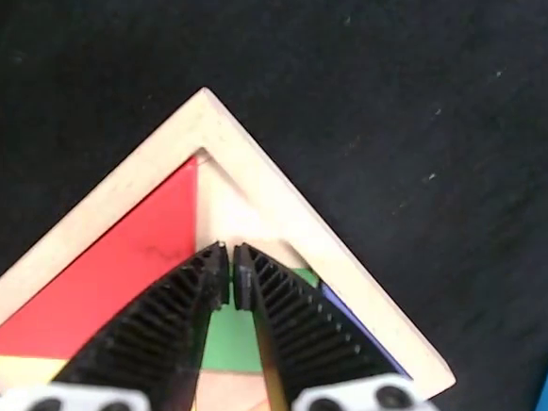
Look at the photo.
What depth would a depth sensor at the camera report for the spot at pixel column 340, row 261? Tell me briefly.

It's roughly 0.128 m from the lens.

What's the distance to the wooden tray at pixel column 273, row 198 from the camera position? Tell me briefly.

That's 0.119 m.

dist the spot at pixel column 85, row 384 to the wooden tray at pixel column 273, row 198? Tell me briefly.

About 0.064 m.

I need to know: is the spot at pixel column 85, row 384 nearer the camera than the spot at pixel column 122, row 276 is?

yes

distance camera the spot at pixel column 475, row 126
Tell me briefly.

Roughly 0.123 m from the viewpoint.

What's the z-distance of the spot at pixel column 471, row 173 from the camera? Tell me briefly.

0.128 m, roughly.

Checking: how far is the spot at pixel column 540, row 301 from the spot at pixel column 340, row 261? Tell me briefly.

I get 0.072 m.

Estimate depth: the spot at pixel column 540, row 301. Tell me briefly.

Looks like 0.146 m.

